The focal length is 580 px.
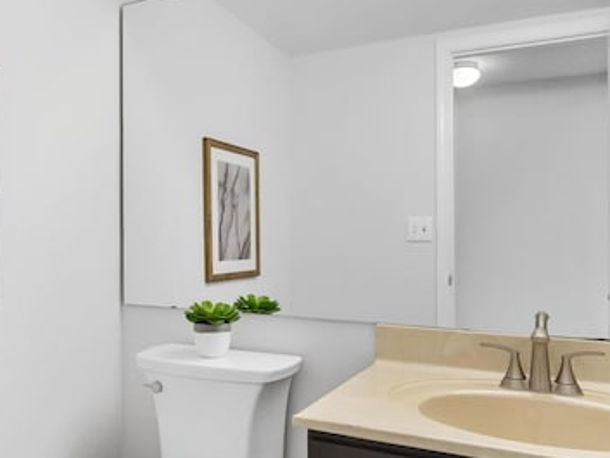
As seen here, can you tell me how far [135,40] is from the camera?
206 centimetres

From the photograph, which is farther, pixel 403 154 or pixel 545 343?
pixel 403 154

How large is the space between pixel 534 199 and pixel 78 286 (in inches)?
55.9

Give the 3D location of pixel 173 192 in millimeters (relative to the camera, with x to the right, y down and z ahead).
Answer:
(-452, -123, 1976)

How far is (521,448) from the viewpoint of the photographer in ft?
3.06

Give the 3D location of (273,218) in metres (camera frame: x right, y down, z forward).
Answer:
(-0.10, -0.03, 1.81)

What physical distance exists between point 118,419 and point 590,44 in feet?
6.13

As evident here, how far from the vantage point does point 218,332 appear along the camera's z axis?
172 centimetres

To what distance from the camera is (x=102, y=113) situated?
2.00 meters

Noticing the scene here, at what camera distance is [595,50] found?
1.43 meters

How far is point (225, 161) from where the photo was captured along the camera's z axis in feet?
6.21

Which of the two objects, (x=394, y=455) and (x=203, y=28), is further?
(x=203, y=28)

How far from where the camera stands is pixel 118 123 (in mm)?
2071

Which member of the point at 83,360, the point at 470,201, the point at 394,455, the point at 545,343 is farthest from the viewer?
the point at 83,360

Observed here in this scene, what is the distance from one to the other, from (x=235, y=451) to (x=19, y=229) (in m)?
0.91

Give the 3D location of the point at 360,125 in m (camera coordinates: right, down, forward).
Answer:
(0.16, -0.30, 1.68)

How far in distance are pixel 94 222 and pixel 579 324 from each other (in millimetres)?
1512

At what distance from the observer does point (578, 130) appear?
1.45 metres

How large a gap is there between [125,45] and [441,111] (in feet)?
3.88

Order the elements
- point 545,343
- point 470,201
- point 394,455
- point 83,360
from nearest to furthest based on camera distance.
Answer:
point 394,455
point 545,343
point 470,201
point 83,360

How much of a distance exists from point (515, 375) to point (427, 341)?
0.87 feet

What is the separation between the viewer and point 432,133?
5.20 feet

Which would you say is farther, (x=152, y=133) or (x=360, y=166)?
(x=152, y=133)
